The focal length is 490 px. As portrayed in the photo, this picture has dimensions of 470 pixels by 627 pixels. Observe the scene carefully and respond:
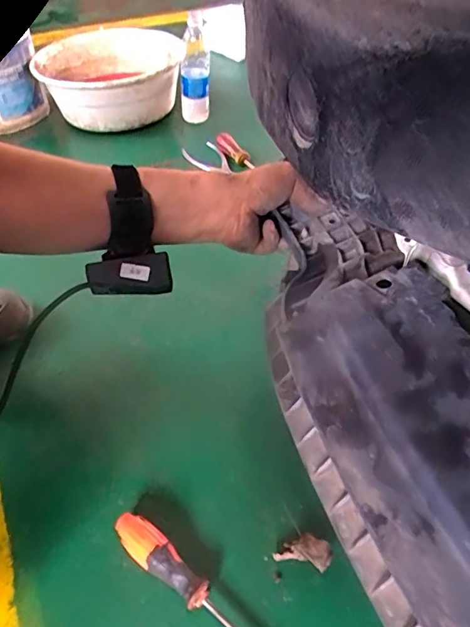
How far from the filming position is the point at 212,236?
44.6 cm

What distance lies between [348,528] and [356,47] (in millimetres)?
270

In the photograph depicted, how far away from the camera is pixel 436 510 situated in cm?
27.9

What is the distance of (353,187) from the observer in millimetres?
161

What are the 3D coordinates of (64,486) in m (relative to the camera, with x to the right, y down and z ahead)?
(-0.185, 0.188, 0.533)

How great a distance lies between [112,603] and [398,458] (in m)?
0.319

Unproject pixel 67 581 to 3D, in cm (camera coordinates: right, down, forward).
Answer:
(-16.0, 25.5, 46.6)

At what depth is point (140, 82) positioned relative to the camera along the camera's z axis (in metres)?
1.016

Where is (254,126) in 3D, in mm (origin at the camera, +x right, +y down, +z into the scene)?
(53, -514, 1344)

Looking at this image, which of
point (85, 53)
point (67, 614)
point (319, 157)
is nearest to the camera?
point (319, 157)

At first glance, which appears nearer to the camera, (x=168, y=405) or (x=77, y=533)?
(x=77, y=533)

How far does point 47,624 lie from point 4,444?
207 millimetres

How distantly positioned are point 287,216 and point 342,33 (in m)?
0.365

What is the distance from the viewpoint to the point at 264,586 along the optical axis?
457 millimetres

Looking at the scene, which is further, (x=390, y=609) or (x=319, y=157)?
(x=390, y=609)

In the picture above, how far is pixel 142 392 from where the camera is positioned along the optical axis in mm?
619

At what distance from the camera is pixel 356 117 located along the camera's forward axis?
14.8 cm

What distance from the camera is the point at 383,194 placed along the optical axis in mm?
154

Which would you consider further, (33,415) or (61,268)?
(61,268)

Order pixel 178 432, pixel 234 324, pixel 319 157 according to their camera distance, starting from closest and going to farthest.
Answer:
pixel 319 157 < pixel 178 432 < pixel 234 324

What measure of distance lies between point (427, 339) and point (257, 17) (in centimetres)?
24.8

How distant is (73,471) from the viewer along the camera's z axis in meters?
0.545

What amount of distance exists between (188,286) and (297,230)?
241mm
